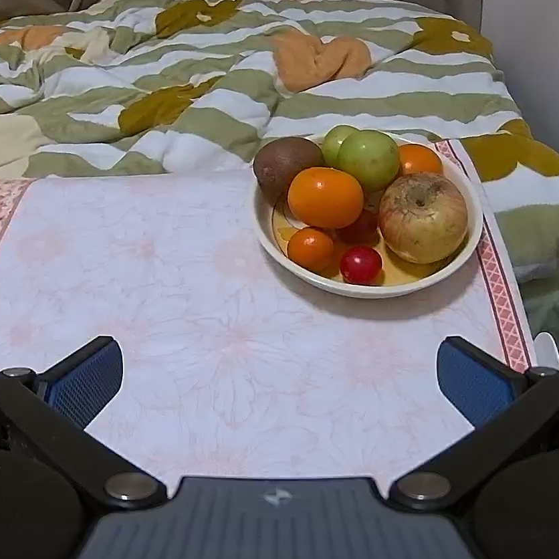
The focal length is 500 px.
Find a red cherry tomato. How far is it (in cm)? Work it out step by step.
Pixel: (361, 265)
Edges: (340, 265), (382, 265)
Apparent size = 382 - 340 = 42 px
Real size ≈ 3.2 cm
Distance = focal length * real size / apparent size = 500 * 3.2 / 42 = 38.1 cm
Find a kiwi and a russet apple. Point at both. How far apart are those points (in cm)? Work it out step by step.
Kiwi: at (286, 167), depth ≈ 41.0 cm
Russet apple: at (423, 217), depth ≈ 36.0 cm
Difference in the image plane ≈ 10.9 cm
Depth difference = 41.0 - 36.0 = 5.0 cm
Total distance = sqrt(difference in the image plane^2 + depth difference^2) = sqrt(10.9^2 + 5.0^2) = 12.0 cm
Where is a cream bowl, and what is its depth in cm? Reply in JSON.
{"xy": [460, 241], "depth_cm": 36.7}
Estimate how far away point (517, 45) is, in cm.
113.2
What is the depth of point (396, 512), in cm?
5.2
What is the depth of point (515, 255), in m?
0.585
